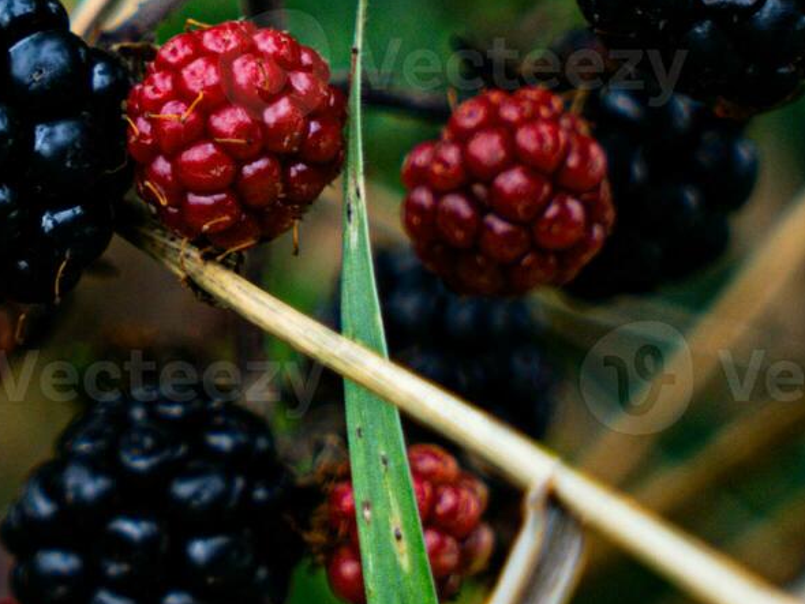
The dark red berry at (235,132) is at a depth of 12.1 cm.
Side to side, the width of the dark red berry at (235,132) is about 1.3 cm.
